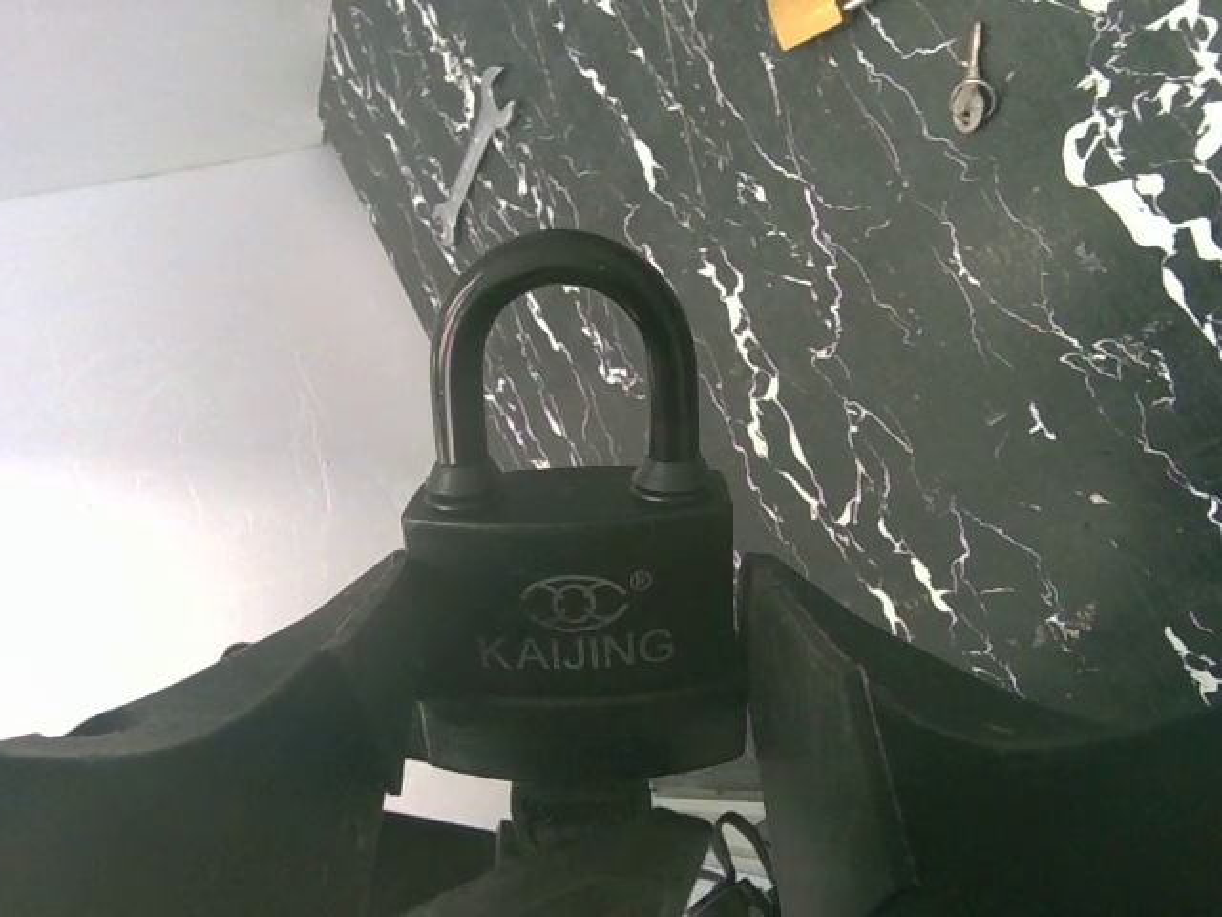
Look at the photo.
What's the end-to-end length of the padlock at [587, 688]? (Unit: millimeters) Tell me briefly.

At its longest, the padlock at [587, 688] measures roughly 88 millimeters.

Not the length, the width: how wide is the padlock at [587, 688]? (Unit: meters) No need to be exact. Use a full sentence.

From the image, the width of the padlock at [587, 688] is estimated at 0.05 meters.

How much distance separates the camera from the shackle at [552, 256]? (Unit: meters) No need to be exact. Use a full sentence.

The estimated depth of the shackle at [552, 256] from the camera is 0.12 meters.

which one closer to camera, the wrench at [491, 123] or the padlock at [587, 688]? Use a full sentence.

Out of the wrench at [491, 123] and the padlock at [587, 688], closest to the camera is the padlock.

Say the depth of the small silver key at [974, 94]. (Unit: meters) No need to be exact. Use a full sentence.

The depth of the small silver key at [974, 94] is 0.29 meters.

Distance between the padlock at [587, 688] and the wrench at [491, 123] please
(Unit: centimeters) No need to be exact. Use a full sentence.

Going straight from the padlock at [587, 688] to the wrench at [491, 123] covers 51 centimeters.

